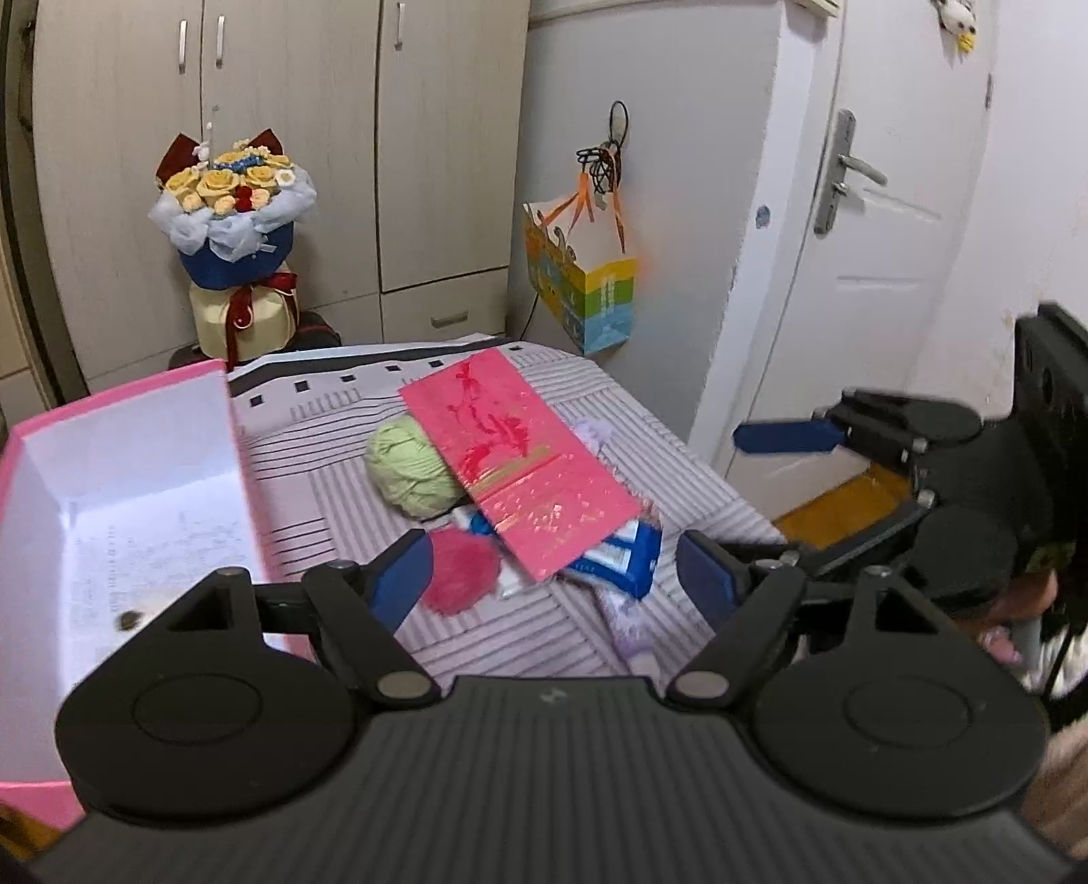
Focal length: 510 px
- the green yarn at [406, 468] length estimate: 76 millimetres
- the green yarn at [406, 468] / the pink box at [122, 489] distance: 263 millimetres
